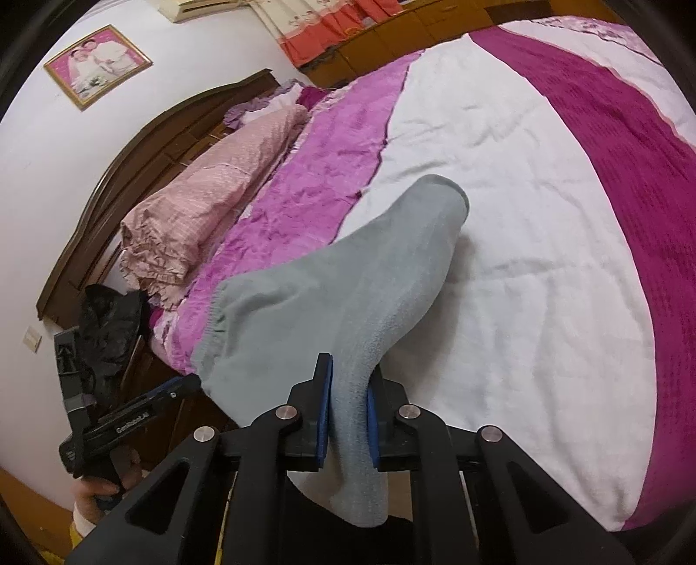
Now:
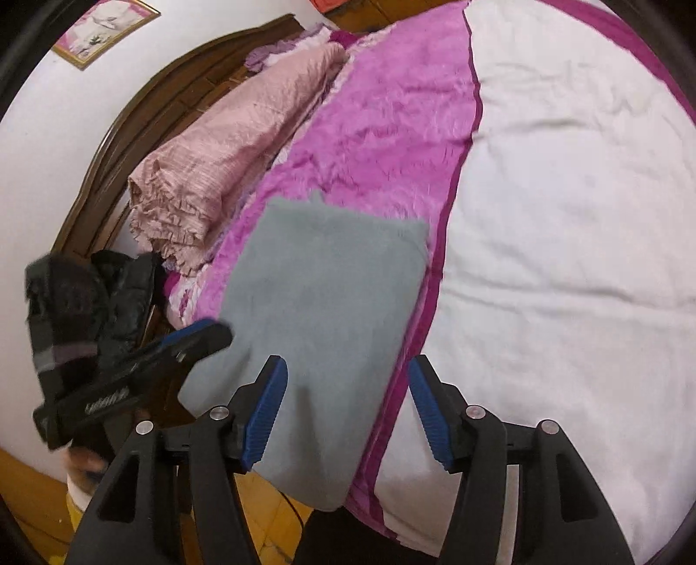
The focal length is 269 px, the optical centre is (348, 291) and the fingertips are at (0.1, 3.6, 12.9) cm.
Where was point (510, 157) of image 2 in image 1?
[374, 203]
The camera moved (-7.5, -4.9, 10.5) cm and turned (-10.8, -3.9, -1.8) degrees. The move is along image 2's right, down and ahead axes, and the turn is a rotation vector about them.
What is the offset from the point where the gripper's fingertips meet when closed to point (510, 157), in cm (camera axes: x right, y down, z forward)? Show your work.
Same point in image 1: (374, 203)
Lens distortion: too large to triangulate
Depth ≈ 16.9 cm
Right of the camera ≈ 13.2 cm
Down from the camera ≈ -10.9 cm
Offset = (right, down, depth) − fingertips = (13.2, -10.9, 16.9) − (0.1, 3.6, 12.9) = (13.1, -14.5, 4.0) cm
Would closing now pinch that exact spot? no
